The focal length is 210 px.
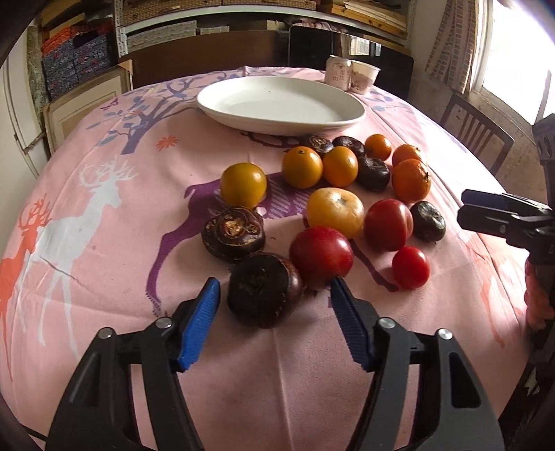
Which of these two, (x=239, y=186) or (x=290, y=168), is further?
(x=290, y=168)

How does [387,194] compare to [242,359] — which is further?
[387,194]

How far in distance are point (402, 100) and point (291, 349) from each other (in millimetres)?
640

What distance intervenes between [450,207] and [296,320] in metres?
0.227

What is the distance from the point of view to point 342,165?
178 millimetres

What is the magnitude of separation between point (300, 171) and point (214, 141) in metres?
0.127

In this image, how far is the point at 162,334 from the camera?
0.214 ft

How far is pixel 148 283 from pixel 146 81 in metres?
1.208

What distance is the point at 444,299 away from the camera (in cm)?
12.2

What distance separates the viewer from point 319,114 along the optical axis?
295 mm

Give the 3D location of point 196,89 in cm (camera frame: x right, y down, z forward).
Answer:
(-17.6, -31.1, 38.2)

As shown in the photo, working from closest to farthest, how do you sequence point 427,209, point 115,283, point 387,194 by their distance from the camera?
point 115,283, point 427,209, point 387,194

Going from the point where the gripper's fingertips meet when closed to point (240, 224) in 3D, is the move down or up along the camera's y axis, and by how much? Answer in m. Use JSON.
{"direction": "up", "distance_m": 0.037}

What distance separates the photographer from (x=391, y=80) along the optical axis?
1.058m

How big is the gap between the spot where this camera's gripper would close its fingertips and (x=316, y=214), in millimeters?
52

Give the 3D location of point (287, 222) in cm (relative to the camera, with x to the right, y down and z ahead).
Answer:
(1.0, -0.4, 16.7)

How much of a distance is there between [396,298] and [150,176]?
0.821ft

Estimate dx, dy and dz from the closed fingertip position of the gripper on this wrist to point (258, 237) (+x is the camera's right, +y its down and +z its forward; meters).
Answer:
(-0.010, -0.029, 0.006)

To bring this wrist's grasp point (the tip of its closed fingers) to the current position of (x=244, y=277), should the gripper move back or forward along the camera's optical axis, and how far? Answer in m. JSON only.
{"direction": "back", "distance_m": 0.020}

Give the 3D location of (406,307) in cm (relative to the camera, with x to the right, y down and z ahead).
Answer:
(9.3, 5.6, 12.2)

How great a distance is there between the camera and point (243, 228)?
13.6cm

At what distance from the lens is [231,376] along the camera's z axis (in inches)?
3.76

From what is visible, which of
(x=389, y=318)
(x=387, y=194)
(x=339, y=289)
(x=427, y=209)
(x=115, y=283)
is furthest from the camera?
(x=387, y=194)

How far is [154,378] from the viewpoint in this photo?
0.045 metres

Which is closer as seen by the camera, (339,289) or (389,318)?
(389,318)

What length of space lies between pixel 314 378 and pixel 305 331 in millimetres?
30

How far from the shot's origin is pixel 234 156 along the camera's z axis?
21.7cm
